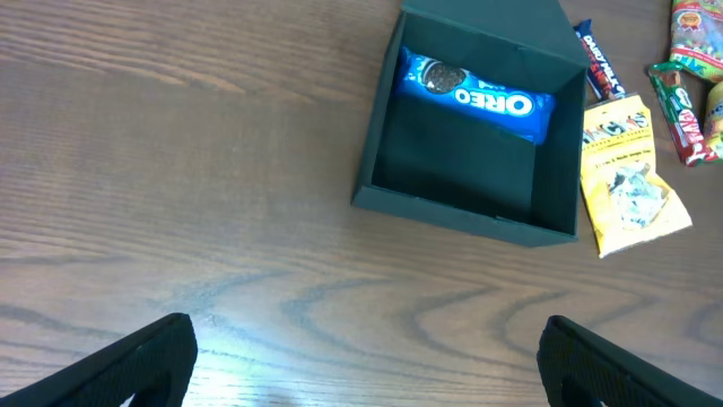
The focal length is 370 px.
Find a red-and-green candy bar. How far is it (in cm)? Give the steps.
Location: (696, 153)
Opposite edges: (662, 63), (700, 162)
Size in the image = √((700 − 662)² + (162 − 63)²) = 106 px
Physical size ≈ 13.3 cm
Depth = focal length × physical size ÷ size in the image = 370 × 13.3 ÷ 106 = 46.4 cm
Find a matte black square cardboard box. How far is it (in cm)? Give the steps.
Location: (453, 175)
Opposite edges: (373, 112), (580, 125)
Size in the image = √((580 − 373)² + (125 − 112)²) = 207 px
Physical size ≈ 20.7 cm
Depth = focal length × physical size ÷ size in the image = 370 × 20.7 ÷ 207 = 37.0 cm
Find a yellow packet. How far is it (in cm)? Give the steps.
Location: (636, 209)
Opposite edges: (599, 105), (646, 241)
Size in the image = √((646 − 599)² + (241 − 105)²) = 144 px
Physical size ≈ 16.1 cm
Depth = focal length × physical size ÷ size in the image = 370 × 16.1 ÷ 144 = 41.4 cm
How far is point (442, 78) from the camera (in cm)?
38.0
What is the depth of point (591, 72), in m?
0.446
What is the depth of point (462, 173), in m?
0.404
